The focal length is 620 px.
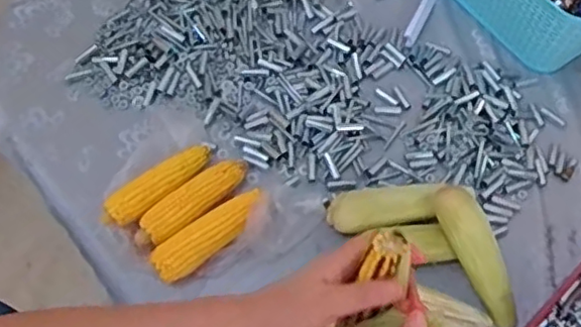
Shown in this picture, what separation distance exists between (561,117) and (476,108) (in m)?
0.128

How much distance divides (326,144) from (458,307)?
0.910 feet

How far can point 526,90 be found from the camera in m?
0.910

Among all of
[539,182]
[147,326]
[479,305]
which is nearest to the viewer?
[147,326]

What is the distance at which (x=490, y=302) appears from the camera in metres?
0.740

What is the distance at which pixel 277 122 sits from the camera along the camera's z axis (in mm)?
871

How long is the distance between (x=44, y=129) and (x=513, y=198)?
0.655 metres

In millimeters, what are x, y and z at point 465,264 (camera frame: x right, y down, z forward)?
(212, 123, 746)

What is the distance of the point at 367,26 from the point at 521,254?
41.6cm

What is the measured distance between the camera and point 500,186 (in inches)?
33.02

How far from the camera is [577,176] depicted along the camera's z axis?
2.819 feet

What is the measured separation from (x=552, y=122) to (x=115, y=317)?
694 mm

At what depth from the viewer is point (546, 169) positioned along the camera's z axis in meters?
0.856

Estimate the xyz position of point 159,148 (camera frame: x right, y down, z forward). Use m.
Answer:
(-0.178, -0.020, 0.841)

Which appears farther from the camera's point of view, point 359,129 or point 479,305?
point 359,129

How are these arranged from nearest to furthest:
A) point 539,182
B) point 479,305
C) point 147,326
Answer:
point 147,326 → point 479,305 → point 539,182

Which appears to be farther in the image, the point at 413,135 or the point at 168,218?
the point at 413,135

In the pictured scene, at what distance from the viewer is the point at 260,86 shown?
0.899 meters

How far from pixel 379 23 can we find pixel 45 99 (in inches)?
20.46

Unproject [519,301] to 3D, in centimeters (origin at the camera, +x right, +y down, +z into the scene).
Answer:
(29.2, 17.5, 78.3)

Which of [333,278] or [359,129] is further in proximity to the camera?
[359,129]

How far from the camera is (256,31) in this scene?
3.107 feet

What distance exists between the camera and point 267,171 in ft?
2.761
